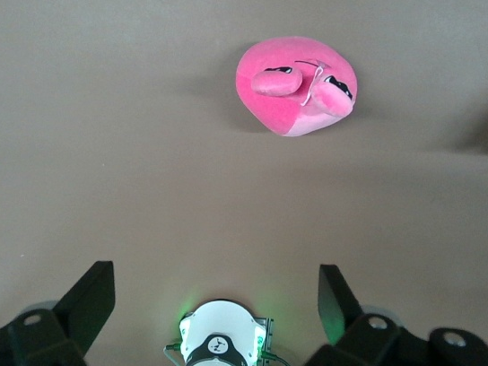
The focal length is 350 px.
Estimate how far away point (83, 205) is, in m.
0.701
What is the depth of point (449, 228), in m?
0.650
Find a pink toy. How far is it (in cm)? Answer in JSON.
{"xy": [296, 83], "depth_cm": 41.6}
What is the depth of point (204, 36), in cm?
59.8
